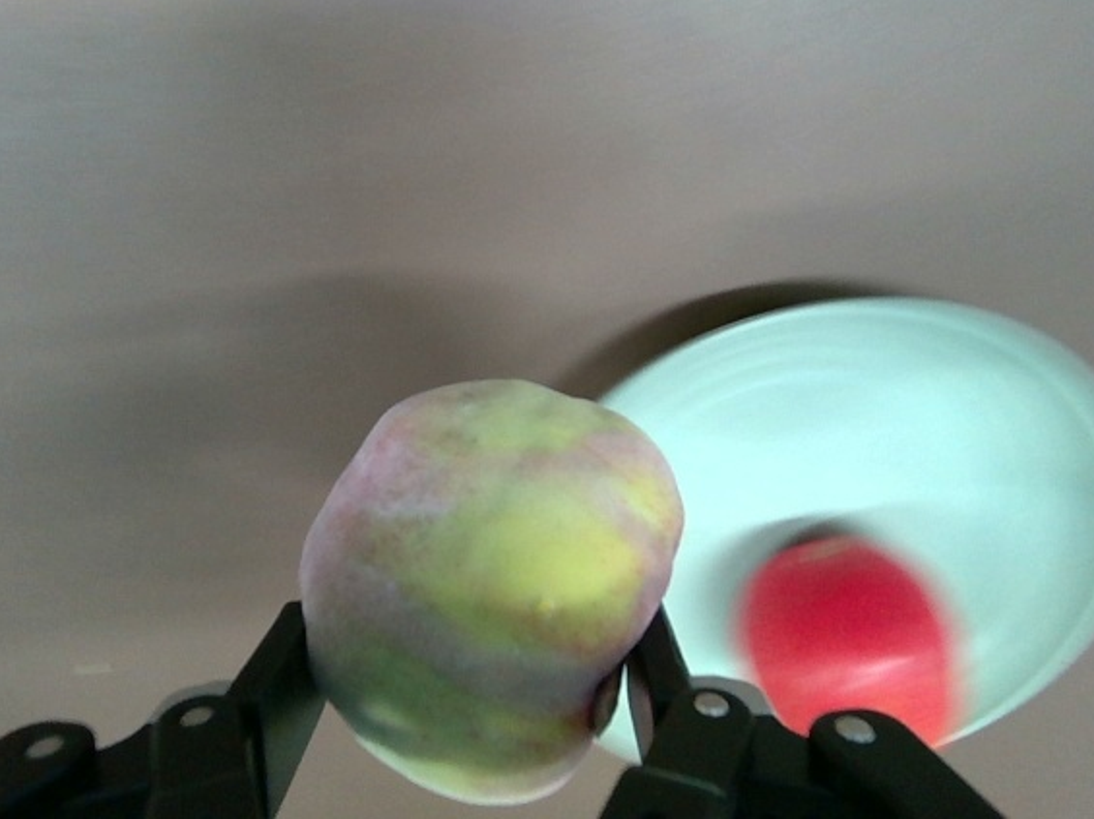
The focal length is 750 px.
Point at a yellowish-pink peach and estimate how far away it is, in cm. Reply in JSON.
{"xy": [490, 583], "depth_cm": 11.6}
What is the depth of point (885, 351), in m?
0.249
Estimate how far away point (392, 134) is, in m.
0.235
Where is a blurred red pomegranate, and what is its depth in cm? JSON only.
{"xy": [849, 636], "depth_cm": 24.7}
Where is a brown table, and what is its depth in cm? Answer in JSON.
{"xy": [287, 142], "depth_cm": 23.6}
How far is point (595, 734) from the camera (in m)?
0.129
